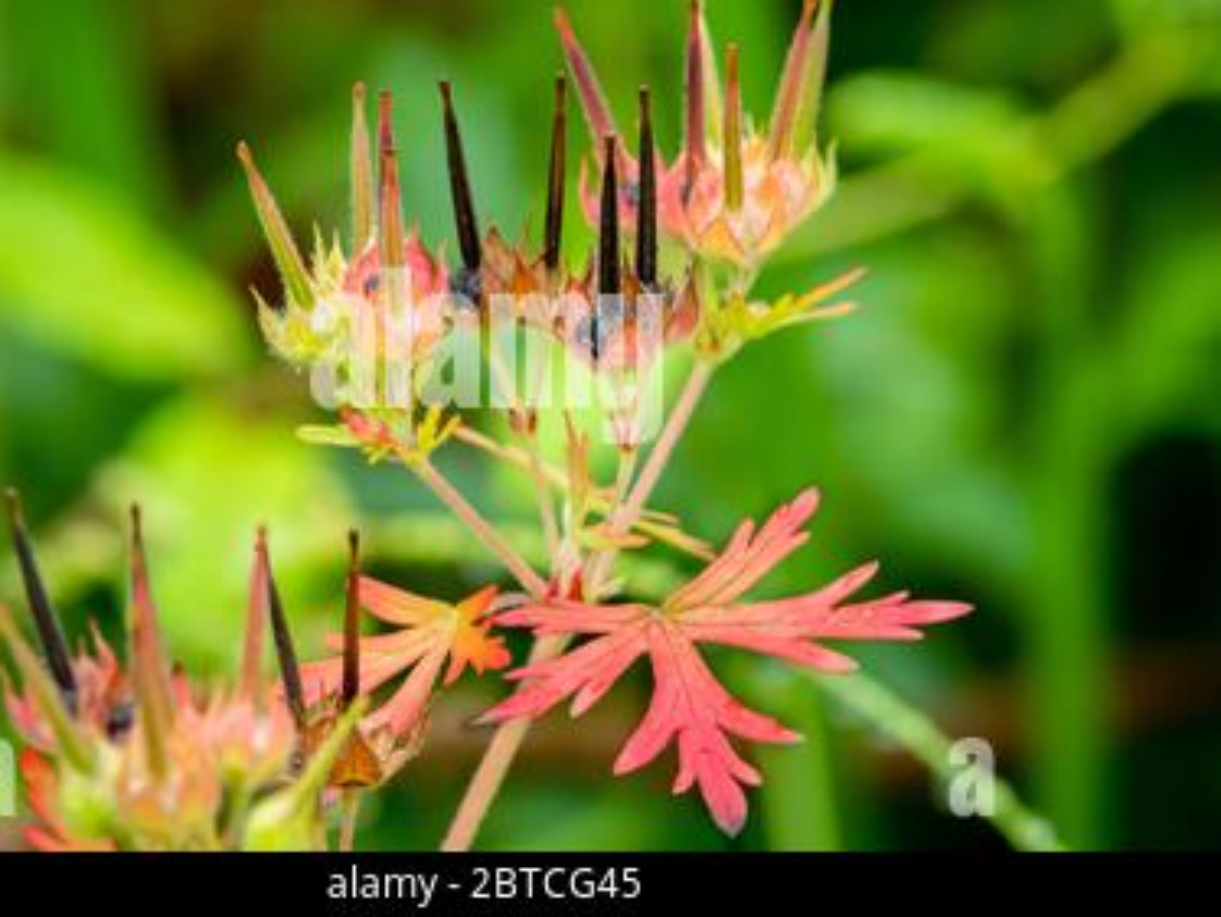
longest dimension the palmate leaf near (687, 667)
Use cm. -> approx. 3.2 cm
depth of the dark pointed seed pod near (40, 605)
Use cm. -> approx. 21.5 cm
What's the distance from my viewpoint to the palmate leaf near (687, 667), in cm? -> approx. 22.7 cm
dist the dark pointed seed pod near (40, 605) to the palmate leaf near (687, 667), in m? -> approx. 0.043 m
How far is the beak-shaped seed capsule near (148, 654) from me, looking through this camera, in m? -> approx. 0.204 m
